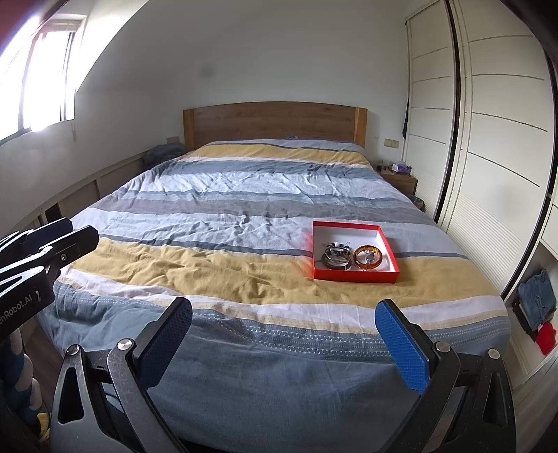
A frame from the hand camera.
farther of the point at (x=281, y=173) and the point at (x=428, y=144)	The point at (x=428, y=144).
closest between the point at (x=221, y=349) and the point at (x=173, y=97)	The point at (x=221, y=349).
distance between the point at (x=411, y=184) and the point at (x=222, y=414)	7 ft.
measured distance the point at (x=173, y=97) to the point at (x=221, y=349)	8 ft.
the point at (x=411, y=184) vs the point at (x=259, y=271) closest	The point at (x=259, y=271).
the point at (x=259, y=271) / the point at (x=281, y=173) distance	3 ft.
